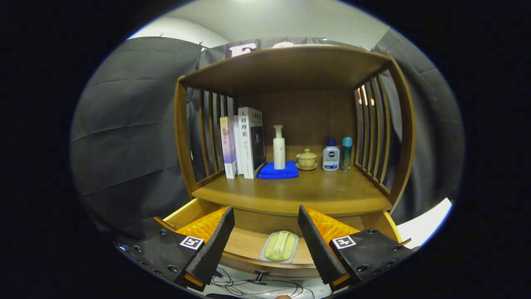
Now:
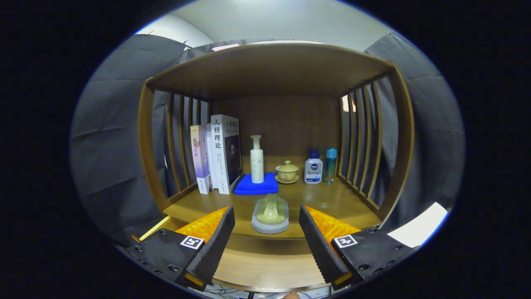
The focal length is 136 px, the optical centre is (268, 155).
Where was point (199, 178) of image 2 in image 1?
[227, 164]
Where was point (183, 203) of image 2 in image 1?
[210, 186]
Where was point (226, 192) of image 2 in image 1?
[251, 177]
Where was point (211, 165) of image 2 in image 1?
[238, 152]
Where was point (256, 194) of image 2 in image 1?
[277, 178]
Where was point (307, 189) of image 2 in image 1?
[325, 176]
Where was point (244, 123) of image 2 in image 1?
[268, 115]
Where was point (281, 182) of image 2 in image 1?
[301, 169]
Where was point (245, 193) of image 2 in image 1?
[268, 177]
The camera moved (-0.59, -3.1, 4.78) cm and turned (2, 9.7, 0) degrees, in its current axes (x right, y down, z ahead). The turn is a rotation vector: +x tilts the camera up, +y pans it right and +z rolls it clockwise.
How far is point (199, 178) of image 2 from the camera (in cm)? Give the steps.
Match in image 1: (227, 164)
Lens distortion: too large to triangulate
Estimated depth ≈ 36.7 cm
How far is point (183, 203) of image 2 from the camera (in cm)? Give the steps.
Match in image 1: (210, 186)
Lens distortion: too large to triangulate
Estimated depth ≈ 30.8 cm
